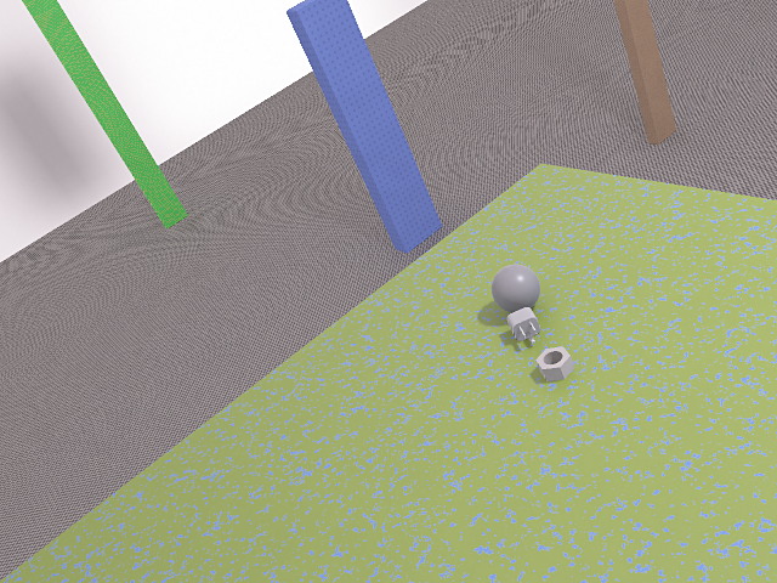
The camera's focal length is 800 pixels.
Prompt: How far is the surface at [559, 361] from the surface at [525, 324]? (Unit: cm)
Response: 6.5 centimetres

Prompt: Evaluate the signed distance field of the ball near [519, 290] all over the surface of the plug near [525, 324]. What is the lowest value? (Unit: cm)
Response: 0.9 centimetres

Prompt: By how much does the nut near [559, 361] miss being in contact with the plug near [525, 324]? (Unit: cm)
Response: 3.2 centimetres

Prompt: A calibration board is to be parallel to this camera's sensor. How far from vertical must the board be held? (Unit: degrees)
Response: 30°

